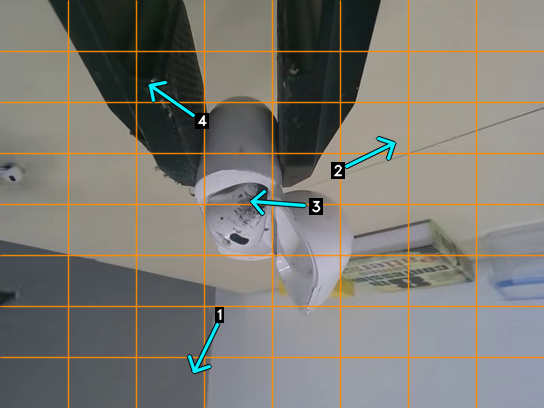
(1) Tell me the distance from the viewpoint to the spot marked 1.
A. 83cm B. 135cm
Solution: A.
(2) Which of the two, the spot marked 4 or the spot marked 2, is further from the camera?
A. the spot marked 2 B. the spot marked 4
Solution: A.
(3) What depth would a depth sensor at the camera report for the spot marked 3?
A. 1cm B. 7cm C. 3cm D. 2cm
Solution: B.
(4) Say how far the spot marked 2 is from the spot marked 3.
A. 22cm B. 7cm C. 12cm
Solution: A.
